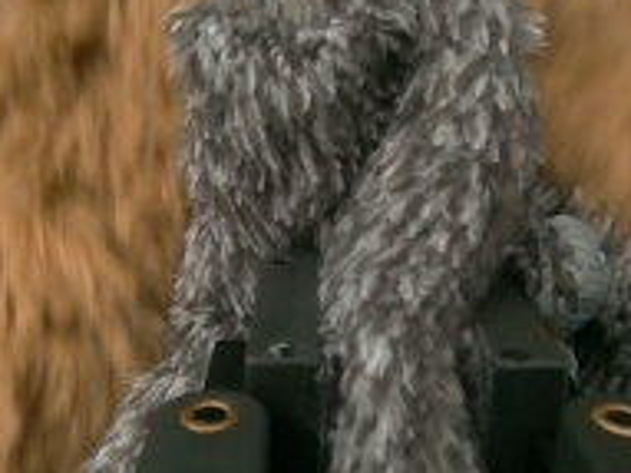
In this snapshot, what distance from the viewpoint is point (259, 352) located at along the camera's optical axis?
0.076 m

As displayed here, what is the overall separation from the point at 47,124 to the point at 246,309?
0.284ft

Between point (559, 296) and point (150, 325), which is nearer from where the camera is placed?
point (559, 296)

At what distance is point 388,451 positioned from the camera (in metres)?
0.070

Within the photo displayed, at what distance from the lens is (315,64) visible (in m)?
0.096

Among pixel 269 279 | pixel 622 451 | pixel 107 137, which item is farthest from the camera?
pixel 107 137

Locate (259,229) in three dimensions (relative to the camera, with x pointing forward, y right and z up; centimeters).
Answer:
(9.9, -0.8, 0.1)

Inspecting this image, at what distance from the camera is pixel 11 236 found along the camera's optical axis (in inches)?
5.78

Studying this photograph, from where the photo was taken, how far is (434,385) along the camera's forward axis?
7.4 centimetres

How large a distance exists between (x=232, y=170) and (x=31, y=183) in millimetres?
76

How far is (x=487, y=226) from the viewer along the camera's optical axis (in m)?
0.085

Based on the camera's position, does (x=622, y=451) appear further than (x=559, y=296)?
No

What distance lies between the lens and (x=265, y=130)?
0.314ft

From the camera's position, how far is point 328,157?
96 mm

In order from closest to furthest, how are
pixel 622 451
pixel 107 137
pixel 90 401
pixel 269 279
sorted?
pixel 622 451 → pixel 269 279 → pixel 90 401 → pixel 107 137

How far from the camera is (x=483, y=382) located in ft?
0.254

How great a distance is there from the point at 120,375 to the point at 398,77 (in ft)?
0.244

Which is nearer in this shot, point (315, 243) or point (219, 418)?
point (219, 418)

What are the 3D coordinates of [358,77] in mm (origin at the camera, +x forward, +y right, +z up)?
(96, 6, 21)

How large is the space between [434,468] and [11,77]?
0.447 feet

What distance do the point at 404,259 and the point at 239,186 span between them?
28 mm

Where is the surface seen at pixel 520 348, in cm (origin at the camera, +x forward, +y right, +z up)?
(7.6, 2.2, -1.2)
